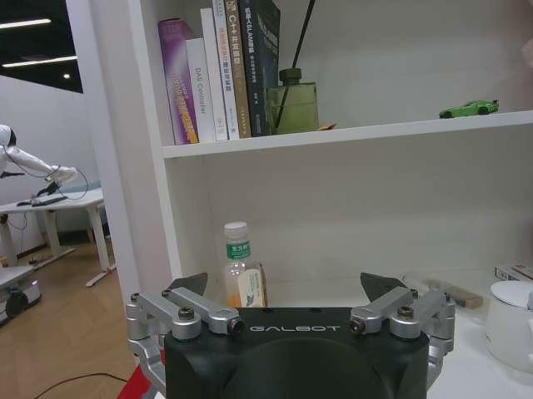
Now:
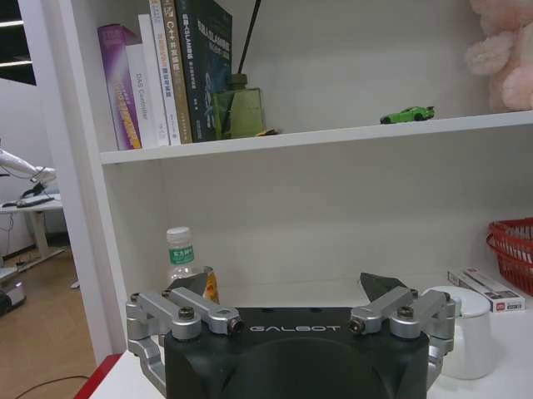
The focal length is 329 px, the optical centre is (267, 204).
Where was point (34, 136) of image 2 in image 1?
[46, 136]
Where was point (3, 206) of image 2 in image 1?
[18, 205]
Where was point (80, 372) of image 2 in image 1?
[101, 370]
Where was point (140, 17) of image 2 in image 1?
[202, 10]
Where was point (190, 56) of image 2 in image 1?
[251, 50]
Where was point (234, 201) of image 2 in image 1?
[278, 197]
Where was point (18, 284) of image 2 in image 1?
[34, 282]
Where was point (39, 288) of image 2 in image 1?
[54, 287]
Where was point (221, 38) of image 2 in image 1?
[272, 33]
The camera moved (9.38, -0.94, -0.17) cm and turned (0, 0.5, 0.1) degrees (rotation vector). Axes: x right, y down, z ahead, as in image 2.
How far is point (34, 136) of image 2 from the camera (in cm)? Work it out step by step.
Match in image 1: (46, 136)
Lens distortion: small
Without the rotation = (46, 136) rotated by (0, -0.5, -0.1) degrees = (42, 136)
Parallax in x = 42 − 34 = 8 px, too small to triangulate
Depth by eye ≈ 422.0 cm
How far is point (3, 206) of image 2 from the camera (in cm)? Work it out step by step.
Match in image 1: (18, 205)
Lens distortion: small
Without the rotation = (18, 205) rotated by (0, -0.5, -0.1) degrees = (13, 205)
Parallax in x = 13 − 3 = 10 px
Pixels from centre = 13 − 267 = -254 px
Depth = (focal length × move right − pixels from centre × move ahead) / parallax = (329 × 9.38 − (-254) × (-0.17)) / 10 = (3086.02 − 43.18) / 10 = 3042.84 / 10 = 304.3 cm
